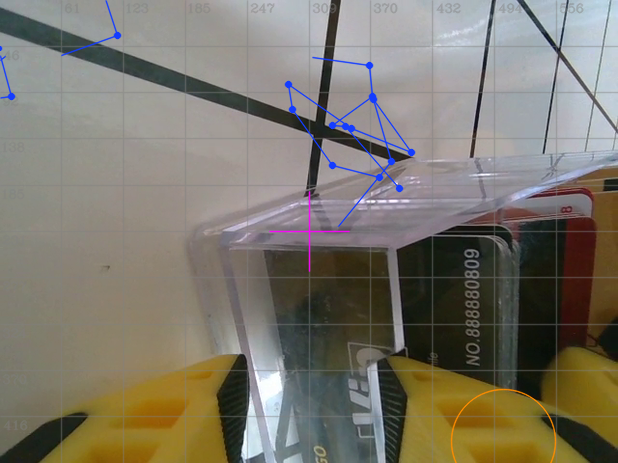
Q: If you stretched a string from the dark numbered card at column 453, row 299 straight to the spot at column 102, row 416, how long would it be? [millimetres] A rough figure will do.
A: 69 millimeters
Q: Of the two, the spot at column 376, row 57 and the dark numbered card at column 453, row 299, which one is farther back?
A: the spot at column 376, row 57
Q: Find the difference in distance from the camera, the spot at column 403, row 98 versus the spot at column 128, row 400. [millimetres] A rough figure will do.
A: 71 millimeters
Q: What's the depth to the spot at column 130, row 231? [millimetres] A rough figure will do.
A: 81 millimeters
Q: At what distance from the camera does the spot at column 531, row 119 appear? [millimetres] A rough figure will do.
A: 226 millimeters
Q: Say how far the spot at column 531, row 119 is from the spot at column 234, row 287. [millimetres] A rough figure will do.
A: 215 millimeters
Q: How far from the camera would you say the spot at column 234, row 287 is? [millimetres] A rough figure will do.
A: 100 millimeters
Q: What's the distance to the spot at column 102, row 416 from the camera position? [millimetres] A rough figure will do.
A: 63 millimeters
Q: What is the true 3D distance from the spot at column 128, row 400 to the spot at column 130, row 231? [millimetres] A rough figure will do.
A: 34 millimeters
